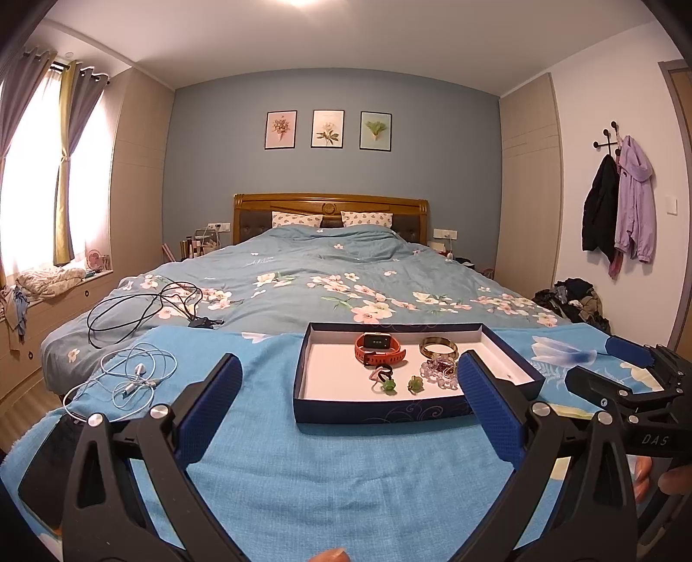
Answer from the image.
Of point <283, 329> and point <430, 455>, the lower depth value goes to point <430, 455>.
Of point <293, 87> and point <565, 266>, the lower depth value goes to point <565, 266>.
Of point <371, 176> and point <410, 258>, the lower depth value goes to point <410, 258>.
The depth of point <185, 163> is 222 centimetres.
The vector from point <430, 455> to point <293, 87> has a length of 285 centimetres.
